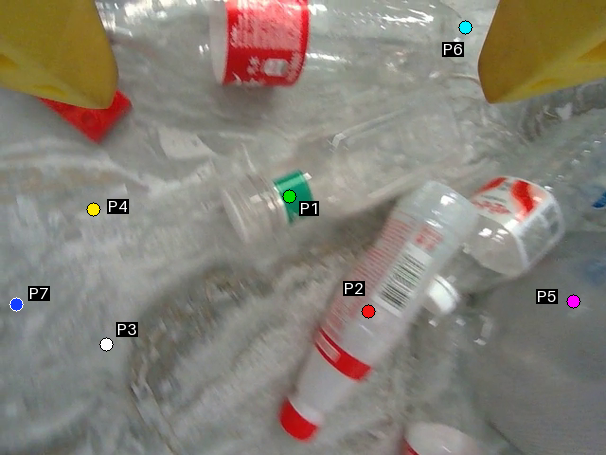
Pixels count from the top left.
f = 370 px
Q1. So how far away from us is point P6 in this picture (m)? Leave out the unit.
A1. 0.310

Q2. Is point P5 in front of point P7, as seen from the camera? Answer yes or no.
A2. No.

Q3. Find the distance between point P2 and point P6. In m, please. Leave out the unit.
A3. 0.252

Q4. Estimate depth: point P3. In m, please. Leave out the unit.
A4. 0.236

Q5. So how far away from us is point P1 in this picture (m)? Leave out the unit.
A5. 0.218

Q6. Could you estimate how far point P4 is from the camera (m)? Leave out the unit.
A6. 0.226

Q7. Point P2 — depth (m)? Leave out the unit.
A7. 0.244

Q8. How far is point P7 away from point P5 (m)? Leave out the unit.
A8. 0.368

